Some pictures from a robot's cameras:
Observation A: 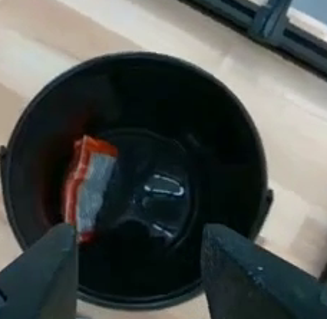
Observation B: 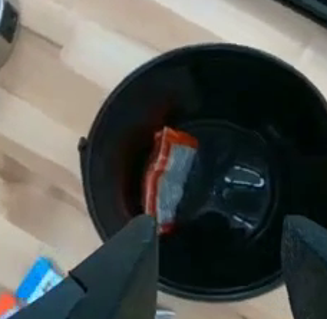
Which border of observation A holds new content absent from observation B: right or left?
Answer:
right
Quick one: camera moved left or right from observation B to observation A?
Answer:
right
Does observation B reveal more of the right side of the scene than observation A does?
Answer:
no
